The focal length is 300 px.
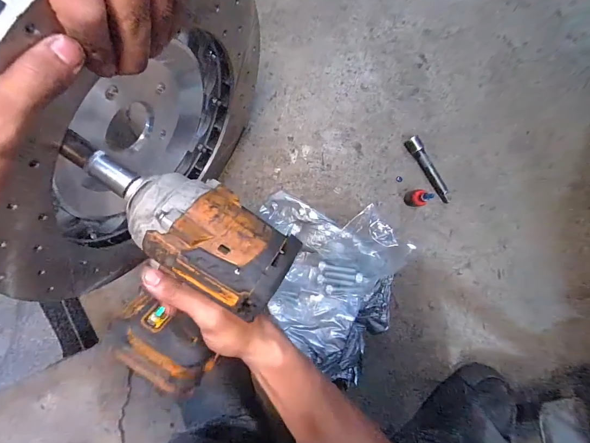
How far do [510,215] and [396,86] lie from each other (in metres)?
0.279

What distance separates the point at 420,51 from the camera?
50.7 cm

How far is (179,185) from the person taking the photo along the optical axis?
206 millimetres

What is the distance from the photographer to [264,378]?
27.8 cm

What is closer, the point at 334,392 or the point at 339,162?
the point at 334,392

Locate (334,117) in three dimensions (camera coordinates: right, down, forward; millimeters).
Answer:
(66, -175, 513)

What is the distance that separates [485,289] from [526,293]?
0.241 ft

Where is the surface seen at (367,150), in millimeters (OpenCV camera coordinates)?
(122, -120, 513)

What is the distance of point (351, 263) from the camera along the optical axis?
1.607 feet

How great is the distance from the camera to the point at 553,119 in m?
0.490

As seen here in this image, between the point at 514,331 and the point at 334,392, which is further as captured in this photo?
the point at 514,331

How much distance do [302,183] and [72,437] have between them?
605 mm

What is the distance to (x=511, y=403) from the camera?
1.545 feet

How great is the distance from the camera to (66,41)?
0.563 ft

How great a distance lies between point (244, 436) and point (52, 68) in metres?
0.485

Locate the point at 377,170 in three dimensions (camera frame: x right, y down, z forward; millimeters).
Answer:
(140, -86, 513)

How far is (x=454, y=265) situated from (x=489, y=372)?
18.5 centimetres

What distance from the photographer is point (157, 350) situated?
30.0 centimetres

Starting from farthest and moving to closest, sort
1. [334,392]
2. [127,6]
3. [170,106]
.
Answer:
1. [170,106]
2. [334,392]
3. [127,6]

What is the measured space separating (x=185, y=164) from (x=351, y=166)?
26.8cm

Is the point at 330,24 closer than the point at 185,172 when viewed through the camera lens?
No

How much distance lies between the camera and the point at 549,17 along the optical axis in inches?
19.24

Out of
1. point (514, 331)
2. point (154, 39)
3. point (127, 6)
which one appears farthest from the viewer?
point (514, 331)
